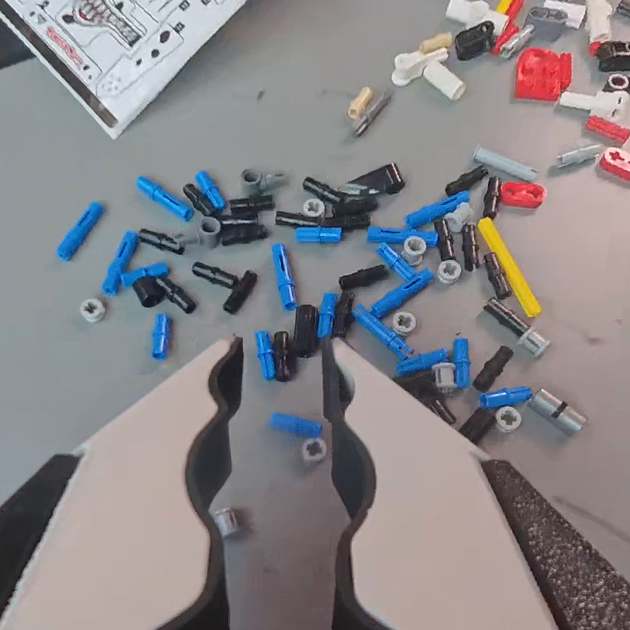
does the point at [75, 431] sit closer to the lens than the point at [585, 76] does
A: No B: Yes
B
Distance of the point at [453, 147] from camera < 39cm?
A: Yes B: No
A
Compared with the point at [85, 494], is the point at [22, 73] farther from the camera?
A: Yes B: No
A
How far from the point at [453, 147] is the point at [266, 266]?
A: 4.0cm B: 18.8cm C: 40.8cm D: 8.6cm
D
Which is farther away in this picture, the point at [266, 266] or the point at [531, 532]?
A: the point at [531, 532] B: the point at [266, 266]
B
